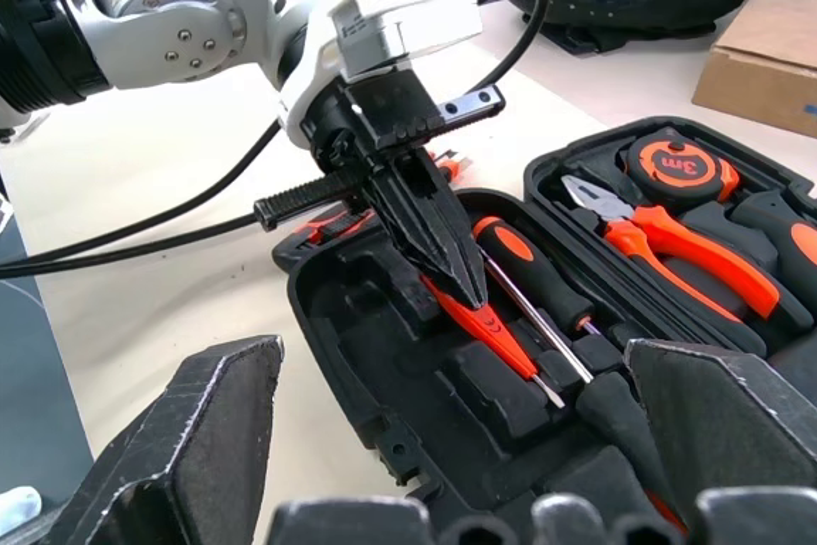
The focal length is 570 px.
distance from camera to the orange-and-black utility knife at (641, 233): 294 millimetres
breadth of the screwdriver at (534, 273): 21 millimetres
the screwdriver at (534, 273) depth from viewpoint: 282 millimetres
